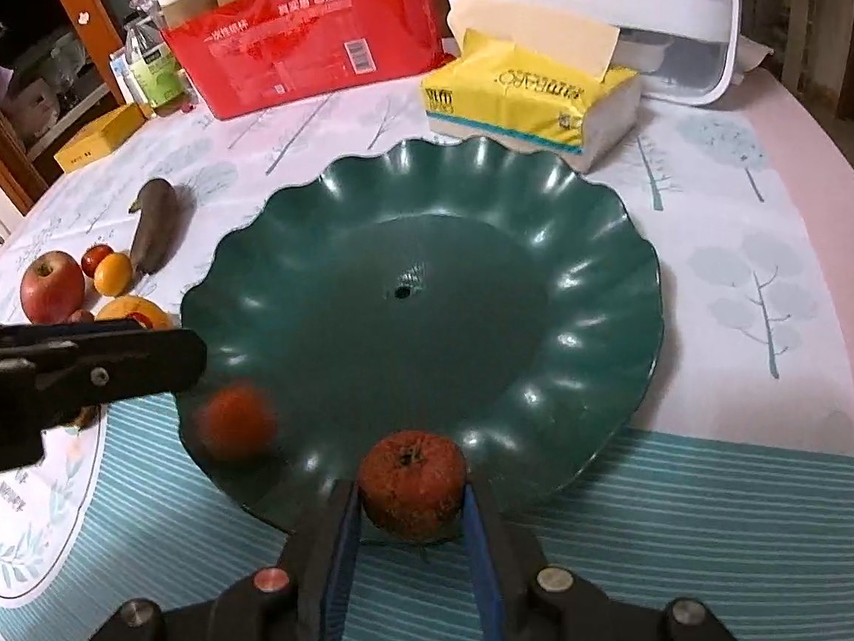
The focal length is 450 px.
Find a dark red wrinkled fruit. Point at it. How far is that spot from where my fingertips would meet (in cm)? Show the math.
Where the fingertips would meet: at (414, 500), depth ≈ 12.9 cm
Dark red wrinkled fruit: at (412, 484), depth ≈ 10.9 cm
Ahead = object depth − fingertip depth = 10.9 − 12.9 = -2.0 cm
Right of the fingertips ≈ -0.1 cm
Down from the fingertips ≈ -1.0 cm
Distance = √(ahead² + right² + down²) = √((-2.0)² + (-0.1)² + (-1.0)²) = 2.2 cm
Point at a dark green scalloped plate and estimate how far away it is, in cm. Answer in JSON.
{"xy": [482, 251], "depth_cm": 22.5}
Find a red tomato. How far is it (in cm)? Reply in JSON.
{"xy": [233, 422], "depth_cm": 16.6}
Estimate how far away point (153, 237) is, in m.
0.296
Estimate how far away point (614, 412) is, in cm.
14.9
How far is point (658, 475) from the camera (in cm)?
15.4
